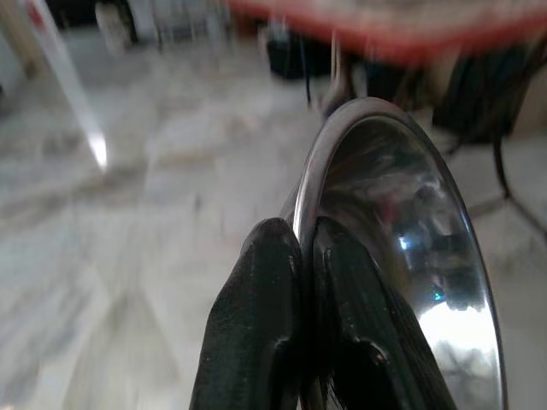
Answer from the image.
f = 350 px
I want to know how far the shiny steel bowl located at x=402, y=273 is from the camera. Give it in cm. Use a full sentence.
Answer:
From the lens, the shiny steel bowl located at x=402, y=273 is about 19.6cm away.
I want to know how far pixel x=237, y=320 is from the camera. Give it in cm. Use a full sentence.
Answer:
From the lens, pixel x=237, y=320 is about 6.1cm away.
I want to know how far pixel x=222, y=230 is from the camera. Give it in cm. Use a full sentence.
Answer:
From the lens, pixel x=222, y=230 is about 118.5cm away.
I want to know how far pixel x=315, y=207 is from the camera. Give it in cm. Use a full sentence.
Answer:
From the lens, pixel x=315, y=207 is about 9.1cm away.
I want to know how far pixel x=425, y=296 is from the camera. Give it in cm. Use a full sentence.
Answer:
From the lens, pixel x=425, y=296 is about 19.8cm away.
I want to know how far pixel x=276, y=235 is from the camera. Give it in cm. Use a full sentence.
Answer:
From the lens, pixel x=276, y=235 is about 7.7cm away.
